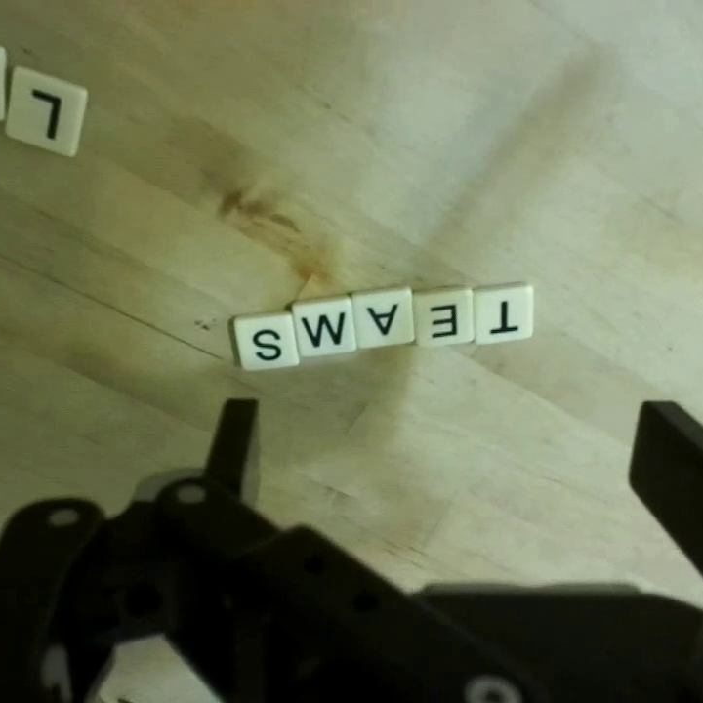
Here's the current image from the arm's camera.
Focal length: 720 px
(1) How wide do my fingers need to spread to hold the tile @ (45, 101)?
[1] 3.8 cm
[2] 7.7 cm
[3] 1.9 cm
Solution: [3]
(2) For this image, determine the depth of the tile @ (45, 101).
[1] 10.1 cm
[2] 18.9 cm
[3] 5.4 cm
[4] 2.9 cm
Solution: [2]
